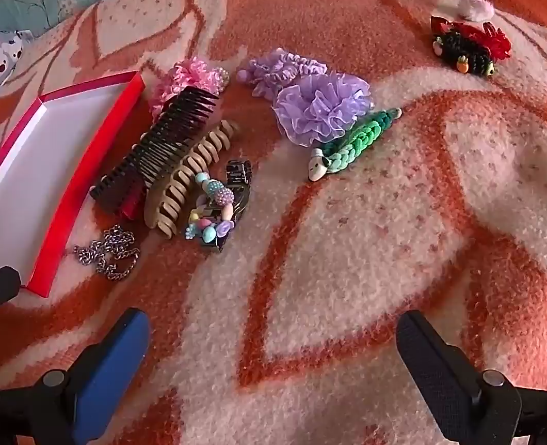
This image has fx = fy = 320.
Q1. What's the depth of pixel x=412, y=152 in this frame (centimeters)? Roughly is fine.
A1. 22

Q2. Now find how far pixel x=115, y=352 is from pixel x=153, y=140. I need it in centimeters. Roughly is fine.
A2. 21

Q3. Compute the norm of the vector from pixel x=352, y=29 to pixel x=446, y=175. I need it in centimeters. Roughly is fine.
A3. 23

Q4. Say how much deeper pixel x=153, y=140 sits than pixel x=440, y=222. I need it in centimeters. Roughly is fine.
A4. 7

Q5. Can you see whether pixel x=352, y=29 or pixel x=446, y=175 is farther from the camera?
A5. pixel x=352, y=29

